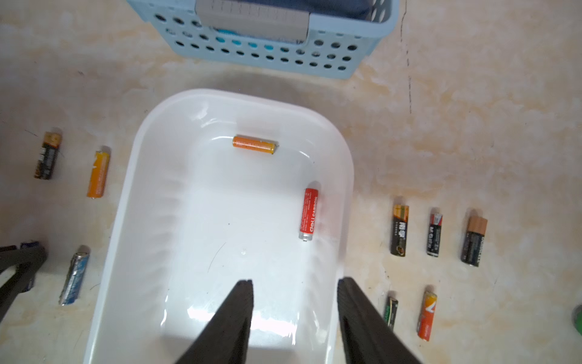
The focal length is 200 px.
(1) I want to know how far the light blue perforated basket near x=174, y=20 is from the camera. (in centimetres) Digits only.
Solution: 17.0
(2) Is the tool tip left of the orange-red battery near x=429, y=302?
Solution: Yes
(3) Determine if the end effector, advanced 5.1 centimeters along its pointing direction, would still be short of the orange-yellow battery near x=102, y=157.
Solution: Yes
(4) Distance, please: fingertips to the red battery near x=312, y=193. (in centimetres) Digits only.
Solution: 11.9
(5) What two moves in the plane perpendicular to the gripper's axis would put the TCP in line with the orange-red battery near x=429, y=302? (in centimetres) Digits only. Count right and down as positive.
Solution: [14.0, 11.3]
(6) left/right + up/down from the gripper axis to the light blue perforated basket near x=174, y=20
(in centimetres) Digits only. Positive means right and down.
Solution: [-10.1, -12.2]
